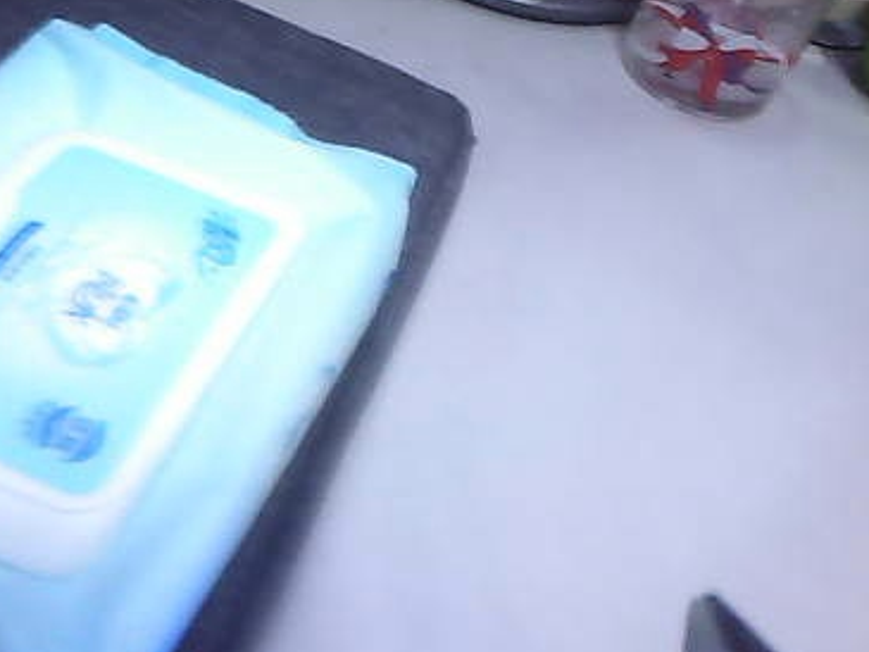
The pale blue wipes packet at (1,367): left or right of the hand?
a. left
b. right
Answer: a
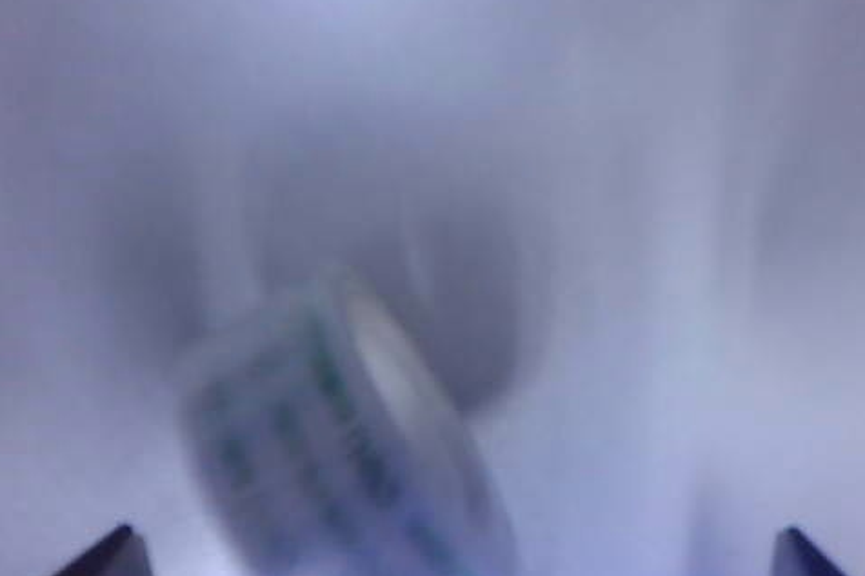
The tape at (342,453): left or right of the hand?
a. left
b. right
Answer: a
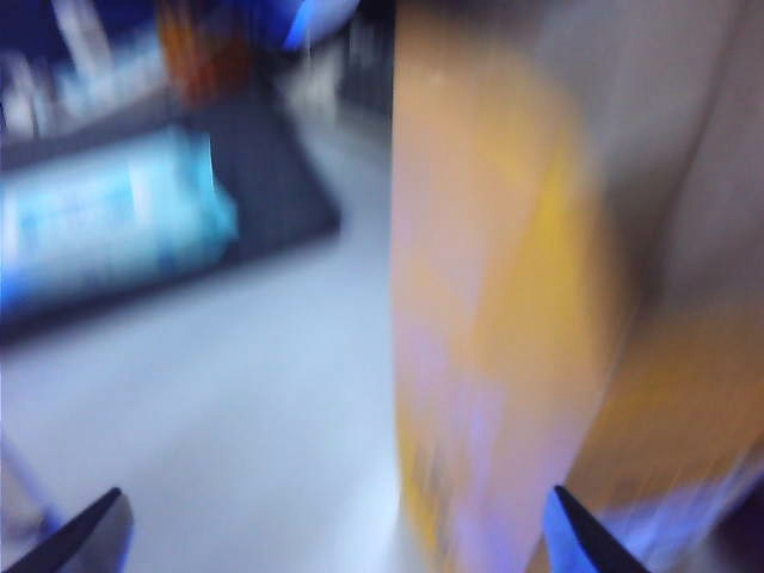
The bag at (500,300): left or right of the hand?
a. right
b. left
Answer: a
